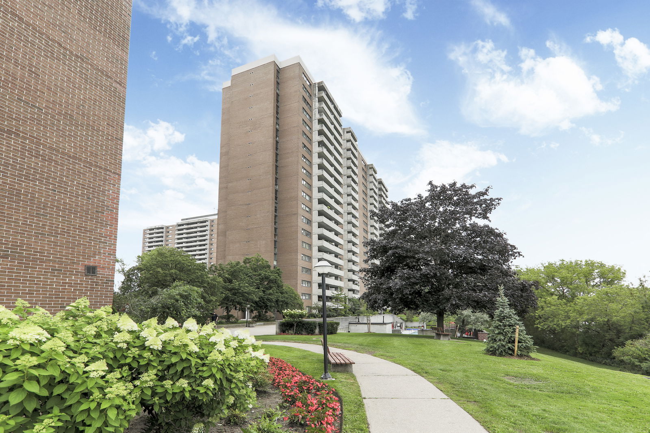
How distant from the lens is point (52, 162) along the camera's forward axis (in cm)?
887

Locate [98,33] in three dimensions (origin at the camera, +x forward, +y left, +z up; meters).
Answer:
(10.47, 6.38, 5.16)

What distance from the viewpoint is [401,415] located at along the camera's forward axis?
6.88 m

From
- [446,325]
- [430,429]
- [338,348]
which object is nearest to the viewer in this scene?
[430,429]

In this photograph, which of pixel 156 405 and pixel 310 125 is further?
pixel 310 125

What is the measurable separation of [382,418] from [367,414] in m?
0.31

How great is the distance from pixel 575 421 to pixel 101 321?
8110mm

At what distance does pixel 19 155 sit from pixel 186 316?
12.6 meters

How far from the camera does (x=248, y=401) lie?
5.41m

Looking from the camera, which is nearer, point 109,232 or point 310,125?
point 109,232

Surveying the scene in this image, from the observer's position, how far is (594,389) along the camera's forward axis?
952 centimetres

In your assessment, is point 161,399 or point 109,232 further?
point 109,232

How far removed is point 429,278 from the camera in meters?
24.8

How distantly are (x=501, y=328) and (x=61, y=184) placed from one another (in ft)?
53.3

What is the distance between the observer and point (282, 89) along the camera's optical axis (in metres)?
68.9

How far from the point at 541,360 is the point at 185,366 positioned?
14959 millimetres

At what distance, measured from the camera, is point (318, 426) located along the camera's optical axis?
5562 millimetres

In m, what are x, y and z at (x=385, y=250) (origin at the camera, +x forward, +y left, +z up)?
(26.53, -4.34, -2.39)

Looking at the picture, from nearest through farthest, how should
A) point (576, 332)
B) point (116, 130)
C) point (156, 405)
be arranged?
point (156, 405) → point (116, 130) → point (576, 332)

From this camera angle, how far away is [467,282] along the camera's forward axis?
24.0 metres

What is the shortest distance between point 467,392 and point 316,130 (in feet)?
223

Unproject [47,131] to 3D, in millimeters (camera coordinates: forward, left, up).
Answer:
(8867, 6625, 2031)

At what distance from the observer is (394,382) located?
9.68 m
